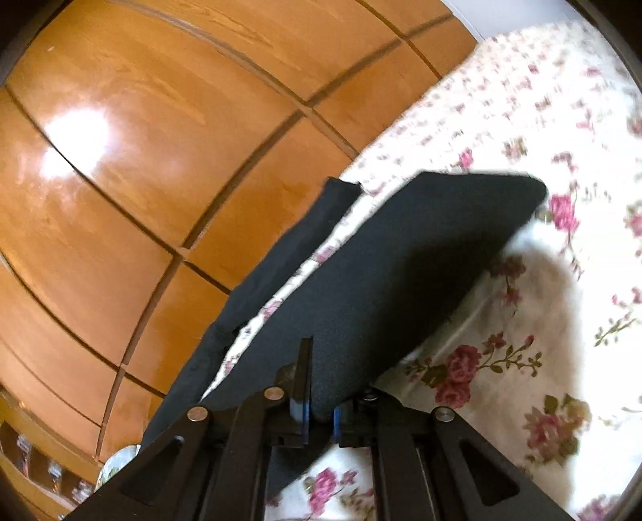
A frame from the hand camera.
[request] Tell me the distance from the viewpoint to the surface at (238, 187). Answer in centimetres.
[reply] Roughly 42.8cm from the viewpoint.
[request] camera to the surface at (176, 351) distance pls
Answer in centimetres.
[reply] Roughly 49.8cm.
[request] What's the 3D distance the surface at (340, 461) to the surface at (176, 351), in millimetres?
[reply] About 532mm.
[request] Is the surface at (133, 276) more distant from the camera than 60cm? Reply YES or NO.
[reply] NO.
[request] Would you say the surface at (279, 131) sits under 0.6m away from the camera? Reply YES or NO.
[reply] YES.
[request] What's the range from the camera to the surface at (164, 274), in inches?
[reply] Estimated at 17.3in.
